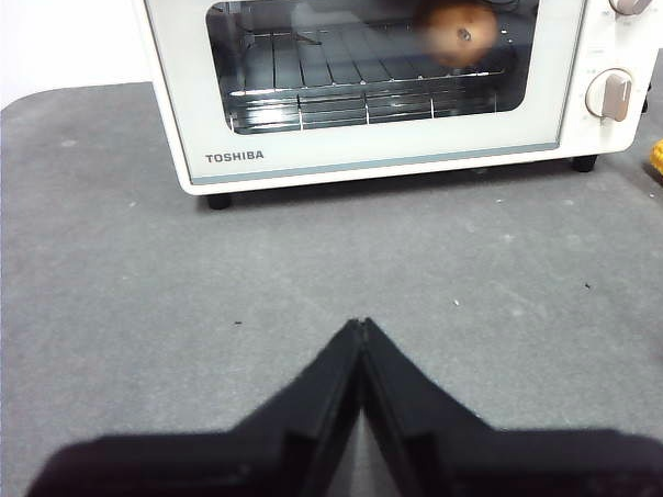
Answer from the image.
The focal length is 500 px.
The gap from the gripper tips to the potato is around 288 millimetres.
The sideways correction needed to align the end effector with the oven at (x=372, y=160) is 9 millimetres right.
The along-axis distance from the fingertips to the oven works out to 278 millimetres.
